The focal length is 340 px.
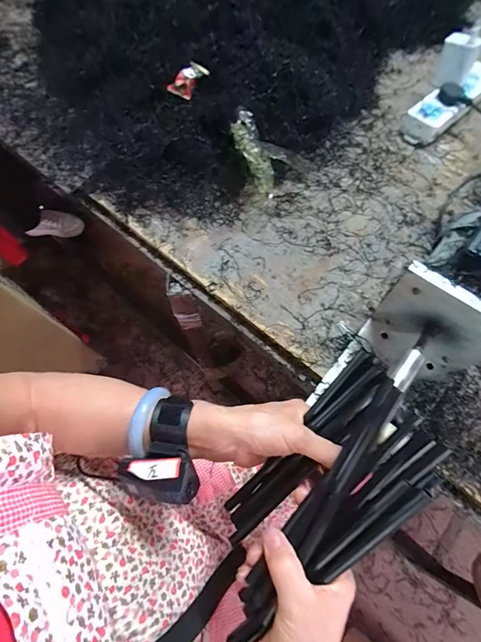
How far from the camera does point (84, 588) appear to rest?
222mm

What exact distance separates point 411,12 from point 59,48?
0.673 m

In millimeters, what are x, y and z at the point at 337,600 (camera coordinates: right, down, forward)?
(71, 206, 247)

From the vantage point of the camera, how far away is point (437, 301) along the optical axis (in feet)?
1.085

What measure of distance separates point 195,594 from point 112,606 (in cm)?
9.1

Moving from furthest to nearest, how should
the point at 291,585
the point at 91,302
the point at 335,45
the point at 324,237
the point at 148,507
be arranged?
the point at 91,302
the point at 335,45
the point at 324,237
the point at 148,507
the point at 291,585

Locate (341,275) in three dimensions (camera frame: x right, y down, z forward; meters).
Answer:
(0.138, -0.062, 0.461)

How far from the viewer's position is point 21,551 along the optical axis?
0.197 meters

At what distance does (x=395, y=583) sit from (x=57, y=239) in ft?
5.291

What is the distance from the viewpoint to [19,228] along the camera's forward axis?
126.6 cm

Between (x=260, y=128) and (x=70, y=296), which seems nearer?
(x=260, y=128)

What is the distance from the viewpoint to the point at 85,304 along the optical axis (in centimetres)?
136.3

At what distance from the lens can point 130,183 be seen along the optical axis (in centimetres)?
48.8

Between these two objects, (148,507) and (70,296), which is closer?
(148,507)

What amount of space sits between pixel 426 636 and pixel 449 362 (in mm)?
1019

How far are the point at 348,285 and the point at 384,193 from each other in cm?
17.6

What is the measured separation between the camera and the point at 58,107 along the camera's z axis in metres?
0.601

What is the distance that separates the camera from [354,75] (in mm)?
560

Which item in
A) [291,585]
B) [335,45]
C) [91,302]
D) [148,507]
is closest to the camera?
[291,585]

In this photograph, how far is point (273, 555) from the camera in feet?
0.836

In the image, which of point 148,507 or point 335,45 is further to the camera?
point 335,45

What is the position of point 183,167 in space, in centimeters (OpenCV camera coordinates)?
(-8.4, -22.6, 49.4)

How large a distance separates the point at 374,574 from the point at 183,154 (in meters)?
1.152
